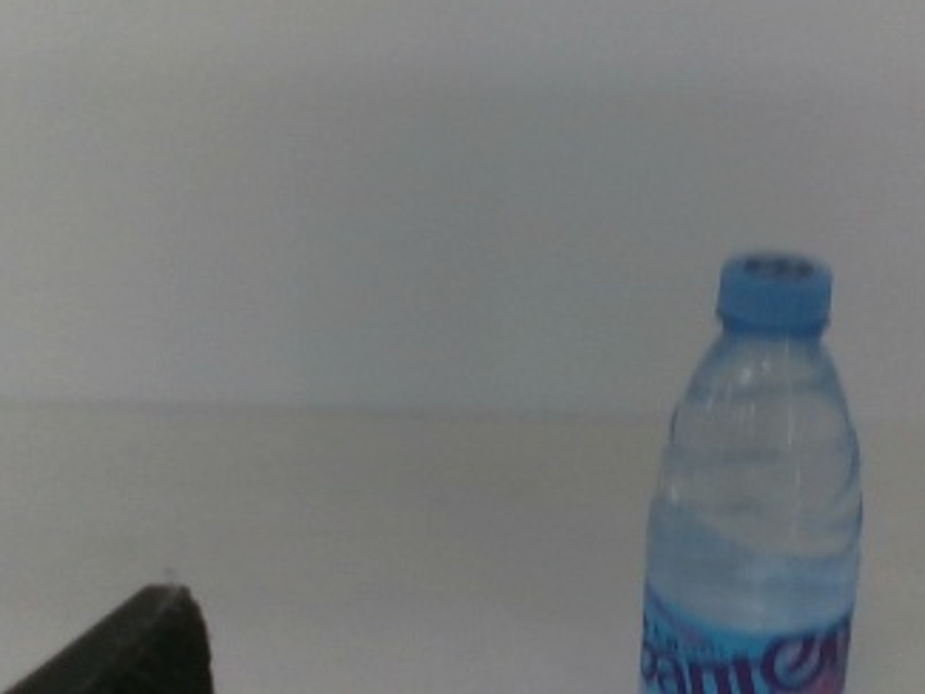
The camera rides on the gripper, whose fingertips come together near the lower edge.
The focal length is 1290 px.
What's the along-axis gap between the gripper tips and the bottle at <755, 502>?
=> about 9.1 in
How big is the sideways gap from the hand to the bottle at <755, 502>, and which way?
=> right by 2.2 in
